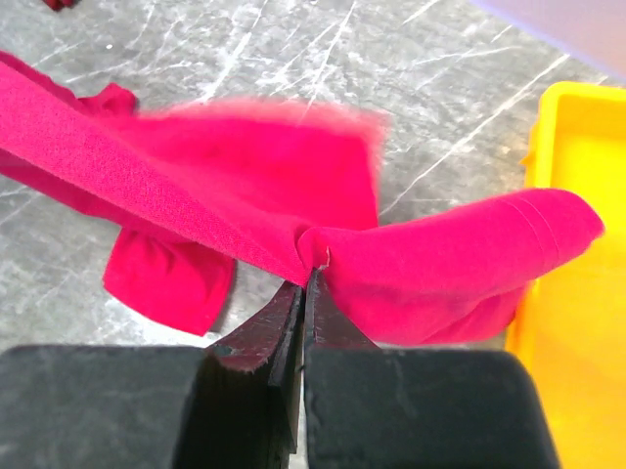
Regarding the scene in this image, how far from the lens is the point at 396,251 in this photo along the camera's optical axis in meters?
0.16

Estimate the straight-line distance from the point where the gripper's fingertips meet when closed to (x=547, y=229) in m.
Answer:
0.11

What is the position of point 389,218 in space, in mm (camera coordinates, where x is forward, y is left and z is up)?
(397, -71, 15)

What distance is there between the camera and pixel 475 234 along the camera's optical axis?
171 millimetres

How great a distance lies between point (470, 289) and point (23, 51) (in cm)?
58.0

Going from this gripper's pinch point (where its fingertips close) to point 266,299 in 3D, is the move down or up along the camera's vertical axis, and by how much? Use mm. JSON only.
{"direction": "down", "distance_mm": 50}

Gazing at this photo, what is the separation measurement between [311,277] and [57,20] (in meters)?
0.55

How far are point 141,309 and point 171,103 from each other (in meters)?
0.23

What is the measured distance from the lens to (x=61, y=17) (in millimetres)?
472

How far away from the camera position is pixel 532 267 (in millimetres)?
176

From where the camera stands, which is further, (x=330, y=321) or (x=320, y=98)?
(x=320, y=98)

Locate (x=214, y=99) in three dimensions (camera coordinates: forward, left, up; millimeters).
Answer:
(436, 120, 152)

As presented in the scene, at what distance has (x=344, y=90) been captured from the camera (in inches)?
16.77

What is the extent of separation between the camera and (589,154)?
0.39 meters

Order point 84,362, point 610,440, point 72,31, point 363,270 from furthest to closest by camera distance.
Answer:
point 72,31 > point 610,440 > point 363,270 > point 84,362

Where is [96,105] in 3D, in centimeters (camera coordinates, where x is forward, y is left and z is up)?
(42.1, 24.8, 14.1)

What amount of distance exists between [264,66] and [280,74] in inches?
0.84

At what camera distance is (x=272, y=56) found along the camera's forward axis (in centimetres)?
44.0

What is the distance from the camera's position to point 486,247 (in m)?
0.17

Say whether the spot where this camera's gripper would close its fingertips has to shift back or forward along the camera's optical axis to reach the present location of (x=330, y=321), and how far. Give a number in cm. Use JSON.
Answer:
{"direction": "back", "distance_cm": 5.6}

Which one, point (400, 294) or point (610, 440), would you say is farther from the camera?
point (610, 440)

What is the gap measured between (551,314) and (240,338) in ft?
1.24

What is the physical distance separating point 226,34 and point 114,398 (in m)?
0.50

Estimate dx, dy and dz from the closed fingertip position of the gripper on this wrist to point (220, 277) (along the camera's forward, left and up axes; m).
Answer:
(0.243, 0.097, -0.027)

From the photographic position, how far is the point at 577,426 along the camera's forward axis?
349 millimetres

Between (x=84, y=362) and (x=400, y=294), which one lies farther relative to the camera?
(x=400, y=294)

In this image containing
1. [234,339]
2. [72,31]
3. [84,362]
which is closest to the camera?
[84,362]
